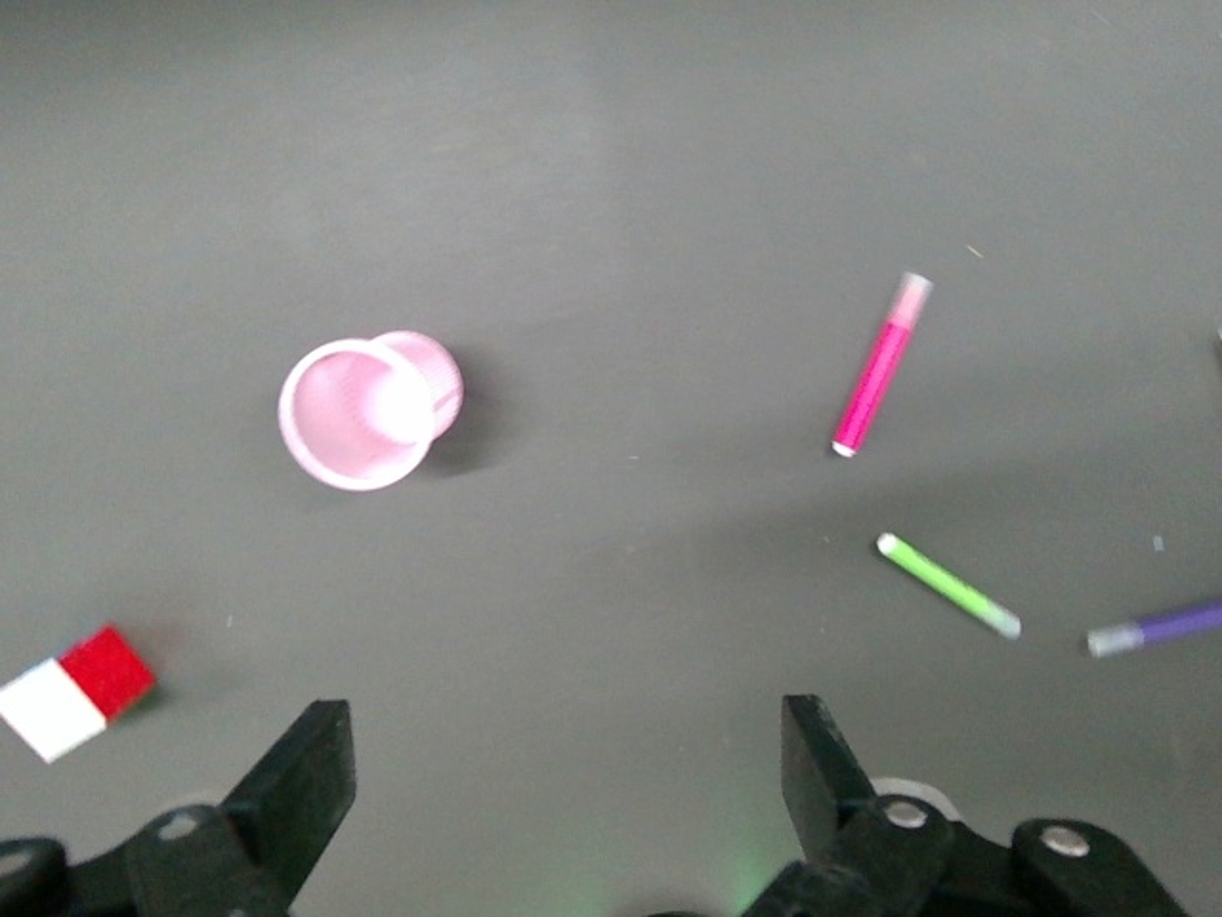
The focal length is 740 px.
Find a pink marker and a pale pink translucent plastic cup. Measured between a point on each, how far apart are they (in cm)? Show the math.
Pink marker: at (913, 291), depth ≈ 51.0 cm
Pale pink translucent plastic cup: at (367, 405), depth ≈ 53.3 cm
Offset in the image plane ≈ 39.3 cm
Depth offset = 53.3 - 51.0 = 2.3 cm
Total distance = √(offset in the image plane² + depth offset²) = √(39.3² + 2.3²) = 39.4 cm
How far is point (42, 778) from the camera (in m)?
0.624
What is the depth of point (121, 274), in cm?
51.4
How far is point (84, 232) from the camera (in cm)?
50.7
